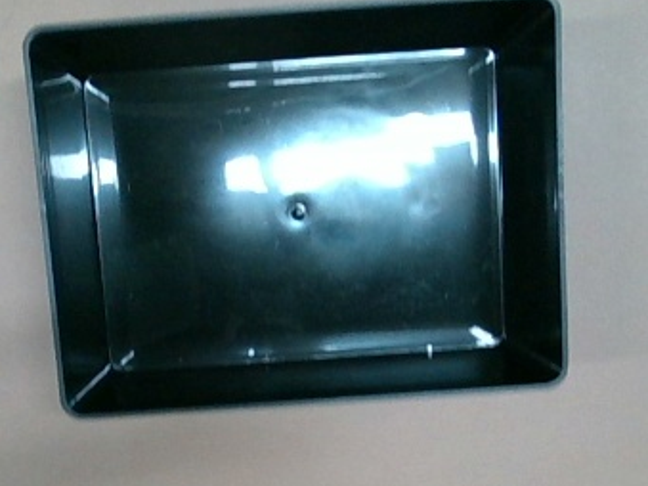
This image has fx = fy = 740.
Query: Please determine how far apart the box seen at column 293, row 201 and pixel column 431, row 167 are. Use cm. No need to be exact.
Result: 10
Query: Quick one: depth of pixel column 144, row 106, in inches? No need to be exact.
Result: 21
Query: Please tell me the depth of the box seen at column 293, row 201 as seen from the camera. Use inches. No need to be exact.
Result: 22
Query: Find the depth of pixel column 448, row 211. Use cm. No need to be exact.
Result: 56
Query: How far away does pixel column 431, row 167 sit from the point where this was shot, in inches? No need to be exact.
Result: 22
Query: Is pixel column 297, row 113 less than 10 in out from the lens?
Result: No
